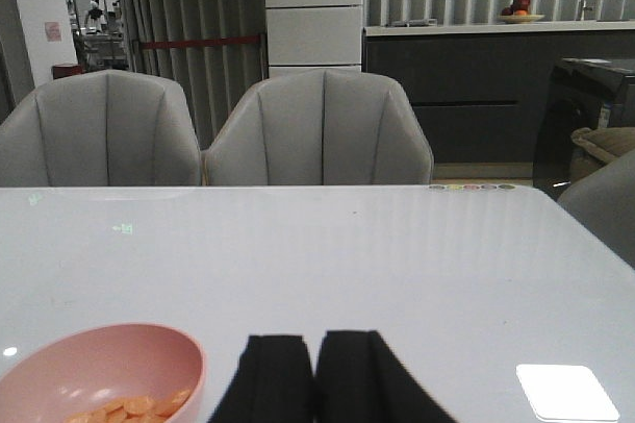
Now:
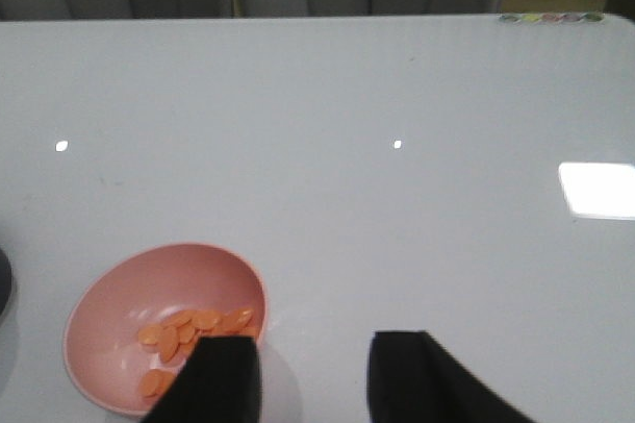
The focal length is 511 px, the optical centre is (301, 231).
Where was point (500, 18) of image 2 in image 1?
[429, 187]
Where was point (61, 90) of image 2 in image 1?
[28, 232]
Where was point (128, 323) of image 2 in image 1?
[54, 406]
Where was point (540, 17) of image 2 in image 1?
[462, 186]
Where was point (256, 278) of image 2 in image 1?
[198, 352]
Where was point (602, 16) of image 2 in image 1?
[513, 185]
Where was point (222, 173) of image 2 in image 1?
[174, 291]
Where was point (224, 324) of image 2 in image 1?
[158, 407]
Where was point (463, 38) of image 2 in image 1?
[399, 199]
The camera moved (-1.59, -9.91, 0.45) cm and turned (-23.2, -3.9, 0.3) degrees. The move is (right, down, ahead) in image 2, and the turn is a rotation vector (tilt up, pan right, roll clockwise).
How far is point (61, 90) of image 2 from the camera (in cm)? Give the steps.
Match in image 1: (28, 232)
Lens distortion: small
Without the rotation = (28, 232) rotated by (23.2, 3.9, -0.3) degrees = (50, 18)
Parallax in y = 18 - 90 = -72 px
Pixels from centre = 18 - 231 = -213 px
Depth = (focal length * move down - pixels from centre * move ahead) / parallax = (511 * (-9.91) - (-213) * 0.45) / (-72) = (-5064.01 - (-95.85)) / (-72) = -4968.16 / (-72) = 69.0 cm
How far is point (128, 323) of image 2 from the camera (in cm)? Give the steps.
Match in image 1: (54, 406)
Lens distortion: small
Without the rotation = (54, 406) rotated by (23.2, 3.9, -0.3) degrees = (107, 192)
Parallax in y = 192 - 323 = -131 px
Pixels from centre = 192 - 231 = -39 px
Depth = (focal length * move down - pixels from centre * move ahead) / parallax = (511 * (-9.91) - (-39) * 0.45) / (-131) = (-5064.01 - (-17.55)) / (-131) = -5046.46 / (-131) = 38.5 cm
